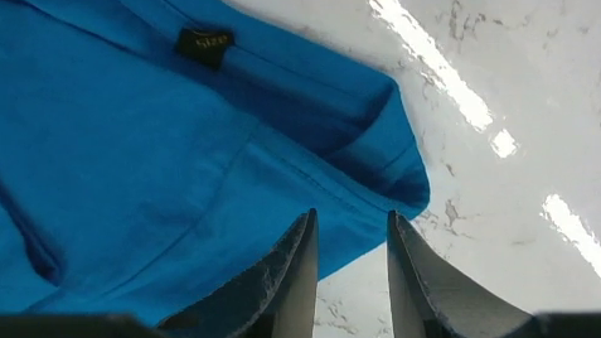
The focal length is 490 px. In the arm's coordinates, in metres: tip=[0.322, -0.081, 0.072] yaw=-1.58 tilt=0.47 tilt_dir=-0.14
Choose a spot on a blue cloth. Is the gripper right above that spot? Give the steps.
Blue cloth: pixel (129, 173)
Spot straight below the gripper: (344, 156)
Error right in the image ≈ -0.086 m
Error up in the image ≈ -0.005 m
Image right, in the arm's axes = (cos(yaw), sin(yaw)) = (cos(-1.58), sin(-1.58)) = (-0.009, -1.000)
Image up, in the arm's axes = (-sin(yaw), cos(yaw)) = (1.000, -0.009)
Move = error right × image right + error up × image up = -0.086 × (-0.009, -1.000) + (-0.005) × (1.000, -0.009) = (-0.004, 0.086) m
Target = tip + move = (0.322, -0.081) + (-0.004, 0.086) = (0.318, 0.005) m
Distance to move = √((-0.004)² + 0.086²) = 0.086 m
Lined up (within 0.02 m)? 0.086 ≥ 0.02, so no
